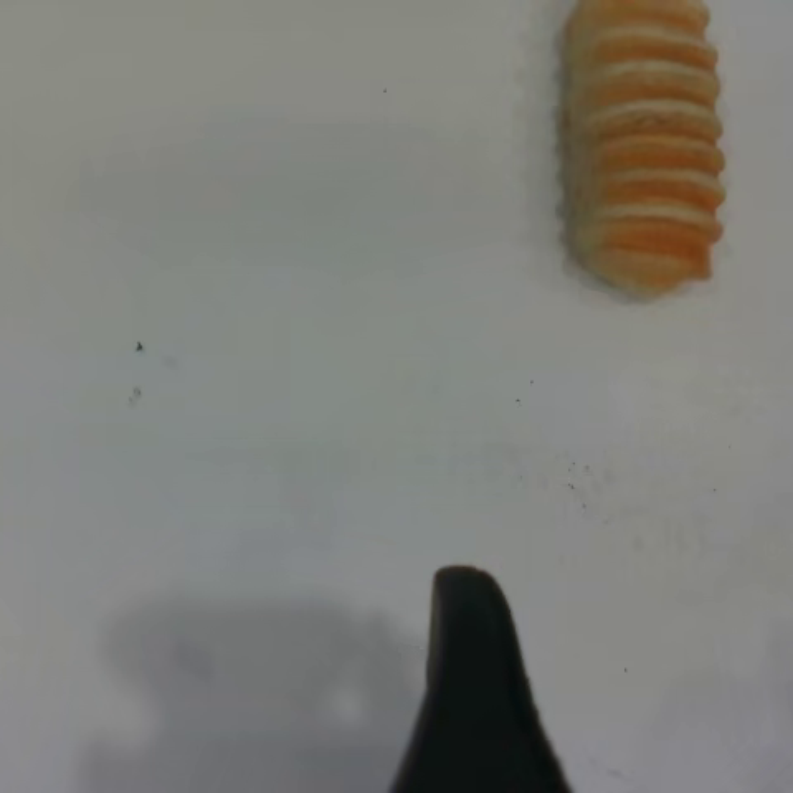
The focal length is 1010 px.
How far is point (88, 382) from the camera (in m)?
0.438
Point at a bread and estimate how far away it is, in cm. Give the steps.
Position in the image: (643, 142)
Endpoints: (560, 148), (721, 148)
Size in pixels = 721 - 560 = 161 px
True size ≈ 6.8 cm
Depth = focal length · true size / size in pixels = 1010 · 6.8 / 161 = 42.7 cm
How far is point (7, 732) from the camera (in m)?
0.407
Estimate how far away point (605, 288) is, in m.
0.449
